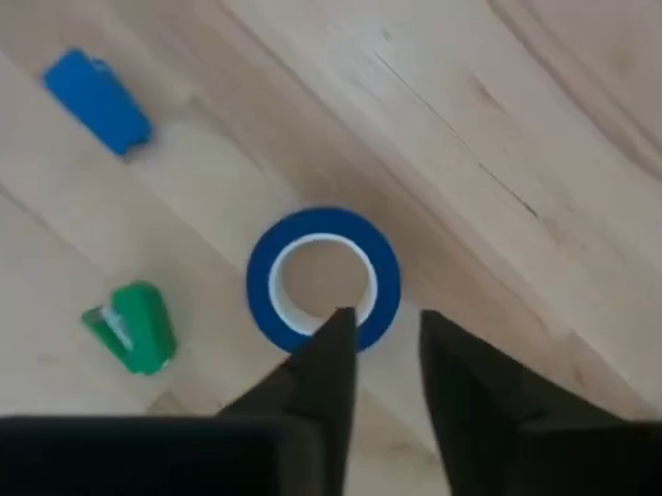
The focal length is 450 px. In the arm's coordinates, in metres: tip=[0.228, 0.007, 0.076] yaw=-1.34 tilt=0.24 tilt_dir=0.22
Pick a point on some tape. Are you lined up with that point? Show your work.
Tape: at (322, 223)
Going straight down, the gripper lands at: (374, 274)
Gap right in the image ≈ -0.021 m
Gap up in the image ≈ 0.020 m
Image right, in the arm's axes = (cos(yaw), sin(yaw)) = (cos(-1.34), sin(-1.34)) = (0.229, -0.973)
Image up, in the arm's axes = (-sin(yaw), cos(yaw)) = (0.973, 0.229)
Move = gap right * image right + gap up * image up = -0.021 * (0.229, -0.973) + 0.020 * (0.973, 0.229) = (0.015, 0.025) m
New position = tip + move = (0.228, 0.007) + (0.015, 0.025) = (0.243, 0.032) m
Distance to move = sqrt(0.015^2 + 0.025^2) = 0.029 m
Lined up (within 0.02 m)? 0.029 >= 0.02, so no
